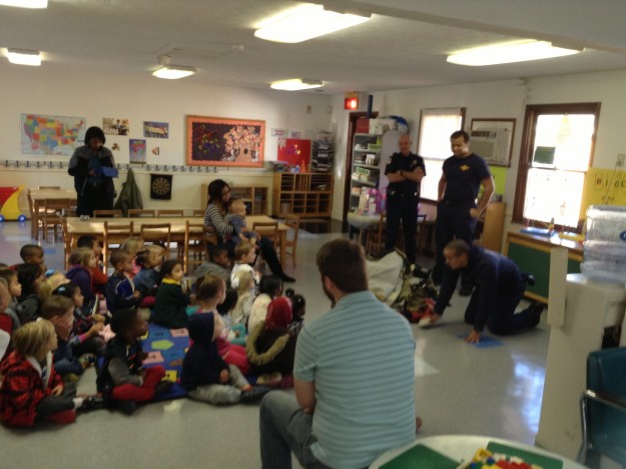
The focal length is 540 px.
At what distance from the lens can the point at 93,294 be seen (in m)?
4.55

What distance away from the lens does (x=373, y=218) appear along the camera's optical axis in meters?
7.63

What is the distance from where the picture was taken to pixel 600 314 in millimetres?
2699

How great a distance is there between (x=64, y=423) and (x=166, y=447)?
63 cm

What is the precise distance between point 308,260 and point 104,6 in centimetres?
416

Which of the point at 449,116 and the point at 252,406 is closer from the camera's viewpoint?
the point at 252,406

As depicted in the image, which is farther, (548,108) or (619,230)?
(548,108)

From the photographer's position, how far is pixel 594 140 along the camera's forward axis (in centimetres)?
566

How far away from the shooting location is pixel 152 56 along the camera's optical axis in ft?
21.6

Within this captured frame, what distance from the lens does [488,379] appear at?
3.91 m

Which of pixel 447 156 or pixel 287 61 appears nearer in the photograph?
pixel 287 61

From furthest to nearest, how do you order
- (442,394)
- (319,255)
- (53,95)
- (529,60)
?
(53,95) > (529,60) > (442,394) > (319,255)

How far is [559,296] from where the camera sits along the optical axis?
284cm

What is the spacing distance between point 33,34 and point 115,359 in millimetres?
3806

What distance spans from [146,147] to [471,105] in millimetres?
5837

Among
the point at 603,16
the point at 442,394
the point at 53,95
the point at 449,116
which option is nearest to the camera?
the point at 603,16

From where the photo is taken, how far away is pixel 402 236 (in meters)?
8.20

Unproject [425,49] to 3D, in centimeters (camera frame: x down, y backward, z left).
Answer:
(-166, -482, -101)

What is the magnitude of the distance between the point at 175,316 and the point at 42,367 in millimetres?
1544

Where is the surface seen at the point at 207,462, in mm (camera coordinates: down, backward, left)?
(1159, -2726, 534)

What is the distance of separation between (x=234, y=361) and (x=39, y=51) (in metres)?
5.19

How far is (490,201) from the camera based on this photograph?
653cm

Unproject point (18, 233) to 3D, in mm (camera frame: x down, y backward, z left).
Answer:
(-15, -7945, 4356)
